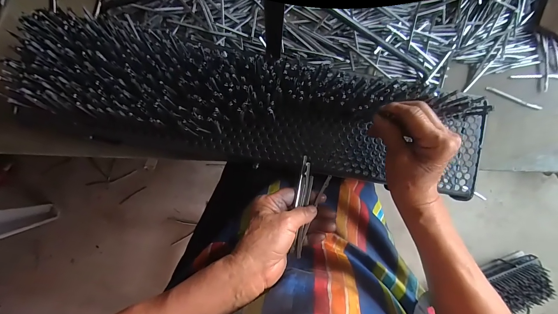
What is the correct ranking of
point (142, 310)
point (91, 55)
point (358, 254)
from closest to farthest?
point (142, 310)
point (91, 55)
point (358, 254)

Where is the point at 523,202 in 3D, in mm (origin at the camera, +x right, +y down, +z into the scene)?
(908, 168, 960)

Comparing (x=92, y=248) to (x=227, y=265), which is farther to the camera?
(x=92, y=248)

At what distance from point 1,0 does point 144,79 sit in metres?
0.335

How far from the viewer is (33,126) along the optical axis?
0.430 metres

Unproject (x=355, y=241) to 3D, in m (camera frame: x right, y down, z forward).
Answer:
(0.124, 0.136, 0.426)

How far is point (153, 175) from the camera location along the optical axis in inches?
37.99

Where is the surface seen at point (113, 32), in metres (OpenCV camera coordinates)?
(-0.196, -0.147, 0.334)

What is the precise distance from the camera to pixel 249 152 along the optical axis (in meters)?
0.364

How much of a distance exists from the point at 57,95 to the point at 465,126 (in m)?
0.524

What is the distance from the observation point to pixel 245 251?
26.9cm

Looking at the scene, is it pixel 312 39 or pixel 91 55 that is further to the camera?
pixel 312 39

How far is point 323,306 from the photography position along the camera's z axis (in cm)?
25.7

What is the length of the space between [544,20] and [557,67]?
9.1 centimetres

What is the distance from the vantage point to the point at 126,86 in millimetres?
335

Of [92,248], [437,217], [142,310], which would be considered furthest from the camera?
[92,248]

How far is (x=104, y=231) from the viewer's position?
937mm

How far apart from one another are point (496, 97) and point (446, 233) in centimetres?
32.5

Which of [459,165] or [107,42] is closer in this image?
[107,42]

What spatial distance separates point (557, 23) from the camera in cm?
44.8

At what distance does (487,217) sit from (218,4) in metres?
1.124

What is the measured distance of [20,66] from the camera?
332mm

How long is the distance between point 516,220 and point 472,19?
2.874 ft
